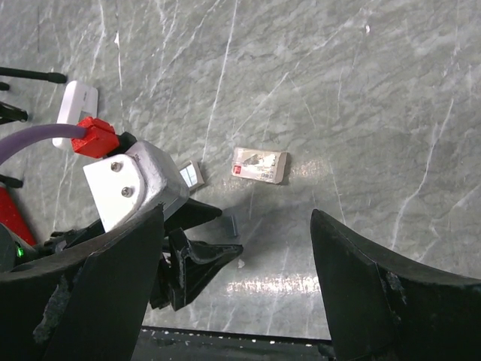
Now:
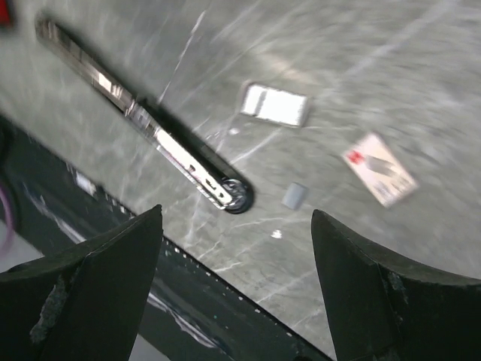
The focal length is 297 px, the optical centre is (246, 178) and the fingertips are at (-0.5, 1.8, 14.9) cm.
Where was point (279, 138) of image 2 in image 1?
[199, 198]
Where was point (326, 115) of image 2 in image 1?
[213, 162]
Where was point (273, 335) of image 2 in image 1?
[298, 356]
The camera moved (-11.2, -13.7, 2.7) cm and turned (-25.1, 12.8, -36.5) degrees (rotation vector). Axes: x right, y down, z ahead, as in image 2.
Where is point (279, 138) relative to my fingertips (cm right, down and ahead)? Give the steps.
Match in image 1: (199, 198)
Lens distortion: small
Corrected for the turn = (199, 198) rotated by (25.1, -12.8, 36.5) degrees = (165, 6)
Parallax in y = 6 − 138 = -132 px
Pixels from centre = 6 − 178 = -172 px
Depth = (focal length × move down − pixels from centre × move ahead) ÷ parallax = (297 × (-13.7) − (-172) × 2.7) ÷ (-132) = (-4068.9 − (-464.4)) ÷ (-132) = -3604.5 ÷ (-132) = 27.3 cm
Right of the camera = (x − centre x) × depth ÷ focal length = (279 − 246) × 27.3 ÷ 297 = 3.0 cm
Down from the camera = (y − centre y) × depth ÷ focal length = (138 − 178) × 27.3 ÷ 297 = -3.7 cm
Offset = (right, down, depth) − fingertips = (3.0, -3.7, 27.3) − (-0.5, 1.8, 14.9) = (3.5, -5.5, 12.4) cm
Between the fingers? no
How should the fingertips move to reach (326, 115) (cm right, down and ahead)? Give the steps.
Match in image 1: (213, 162)
Lens distortion: small
Corrected for the turn = (213, 162) rotated by (25.1, -12.8, 36.5) degrees = (202, -21)
Parallax in y = -21 − 115 = -136 px
Pixels from centre = -21 − 178 = -199 px
Depth = (focal length × move down − pixels from centre × move ahead) ÷ parallax = (297 × (-13.7) − (-199) × 2.7) ÷ (-136) = (-4068.9 − (-537.3)) ÷ (-136) = -3531.6 ÷ (-136) = 26.0 cm
Right of the camera = (x − centre x) × depth ÷ focal length = (326 − 246) × 26.0 ÷ 297 = 7.0 cm
Down from the camera = (y − centre y) × depth ÷ focal length = (115 − 178) × 26.0 ÷ 297 = -5.5 cm
Offset = (right, down, depth) − fingertips = (7.0, -5.5, 26.0) − (-0.5, 1.8, 14.9) = (7.5, -7.3, 11.1) cm
Between the fingers? no
